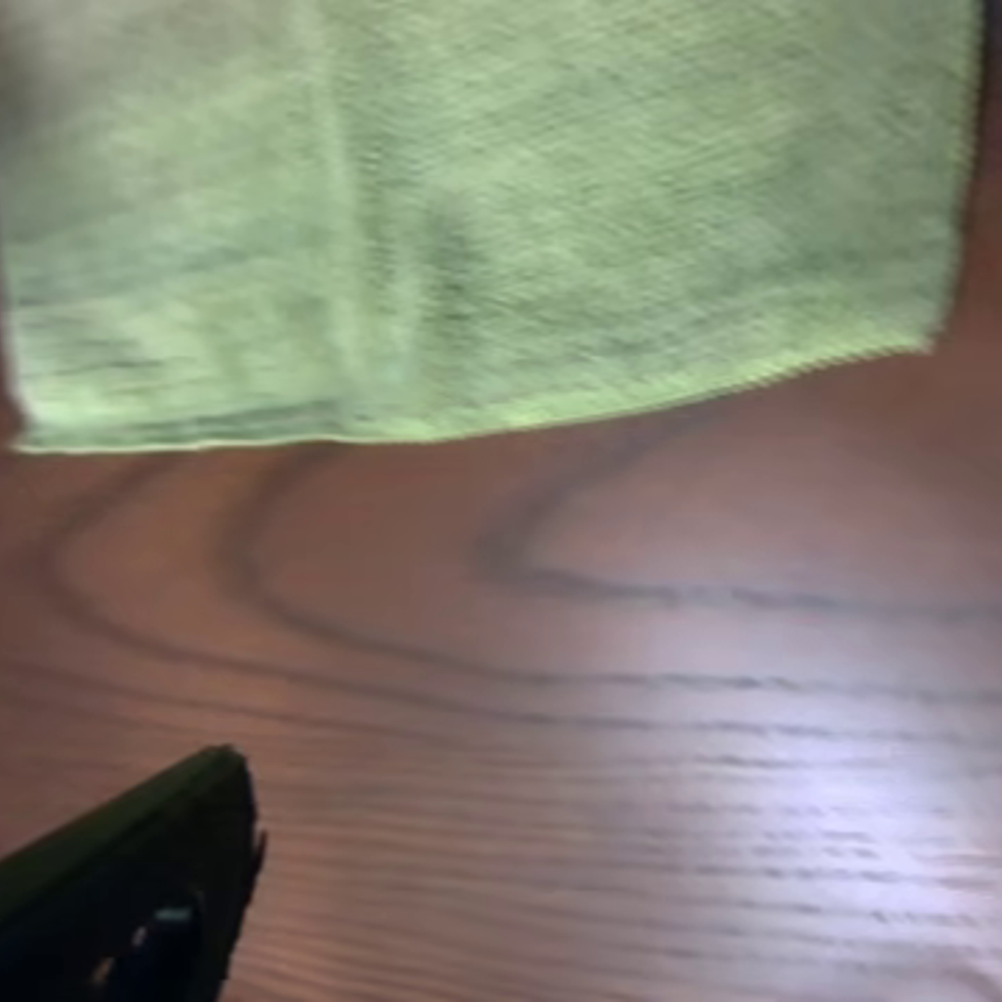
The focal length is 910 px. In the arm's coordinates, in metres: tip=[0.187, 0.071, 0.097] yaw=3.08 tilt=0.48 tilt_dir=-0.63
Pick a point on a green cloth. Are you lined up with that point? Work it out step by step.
Green cloth: at (379, 221)
Going straight down, the gripper lands at: (841, 577)
Offset right in the picture ≈ -0.114 m
Offset up in the picture ≈ 0.077 m
Picture right, in the arm's axes = (cos(yaw), sin(yaw)) = (cos(3.08), sin(3.08)) = (-0.998, 0.062)
Picture up, in the arm's axes = (-sin(yaw), cos(yaw)) = (-0.062, -0.998)
Move = offset right × picture right + offset up × picture up = -0.114 × (-0.998, 0.062) + 0.077 × (-0.062, -0.998) = (0.109, -0.084) m
Target = tip + move = (0.187, 0.071) + (0.109, -0.084) = (0.296, -0.013) m
Length of the move = √(0.109² + (-0.084)²) = 0.138 m
Lined up (within 0.02 m)? 0.138 ≥ 0.02, so no
